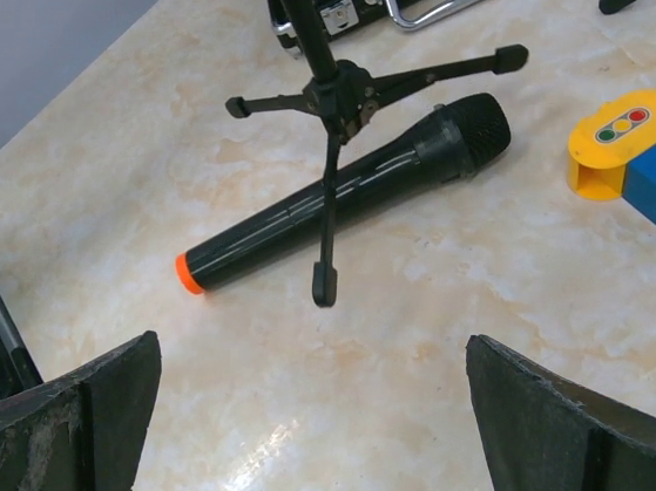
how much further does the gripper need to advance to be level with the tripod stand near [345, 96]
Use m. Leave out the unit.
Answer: 0.170
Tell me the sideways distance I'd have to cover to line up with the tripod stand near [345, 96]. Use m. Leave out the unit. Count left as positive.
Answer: -0.015
